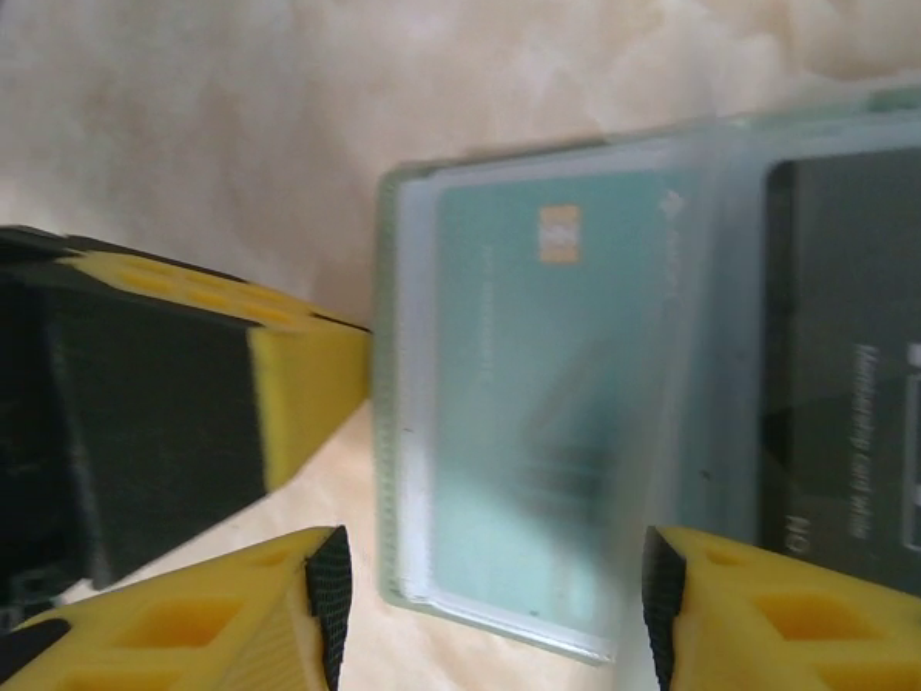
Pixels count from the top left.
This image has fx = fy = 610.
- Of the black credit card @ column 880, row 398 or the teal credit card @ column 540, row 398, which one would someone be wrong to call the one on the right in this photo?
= the teal credit card
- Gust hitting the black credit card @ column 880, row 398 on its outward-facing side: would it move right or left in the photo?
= left
